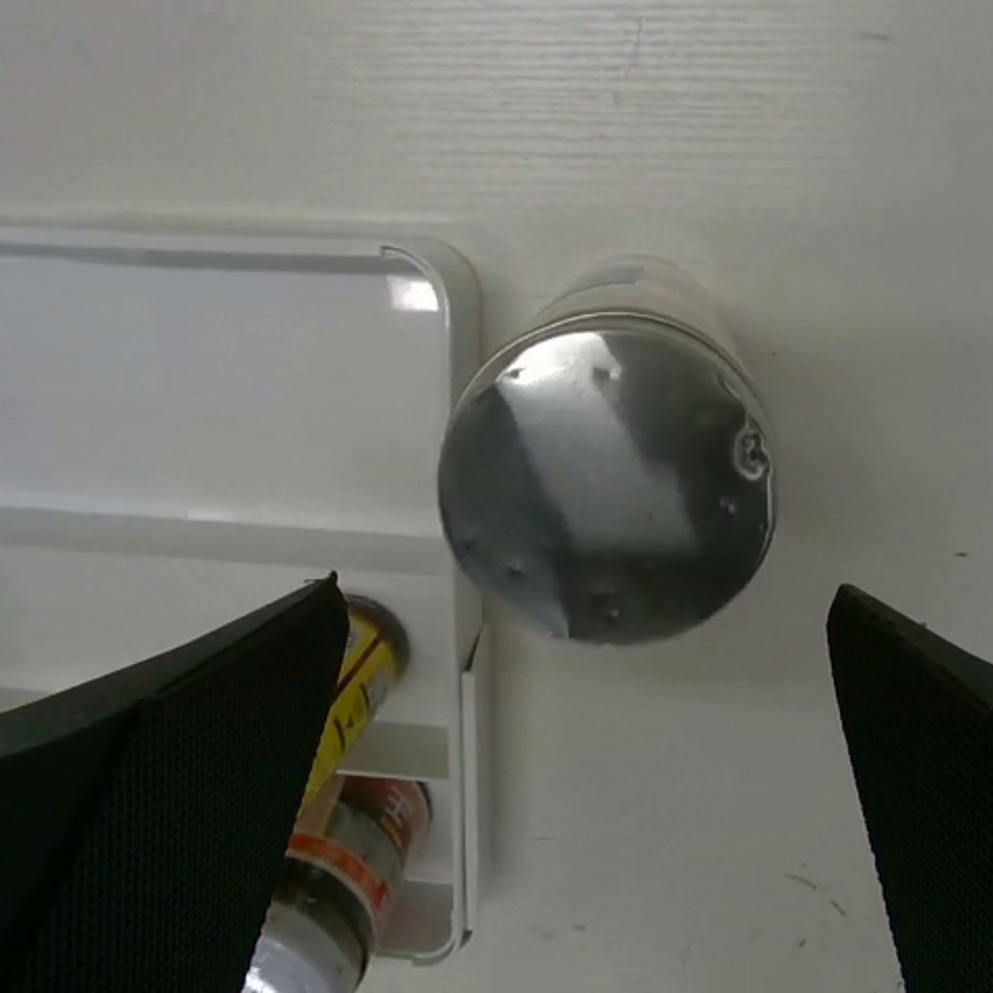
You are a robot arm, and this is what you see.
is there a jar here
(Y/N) Y
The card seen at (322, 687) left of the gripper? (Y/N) I'd need a view that shows the card, and this one doesn't.
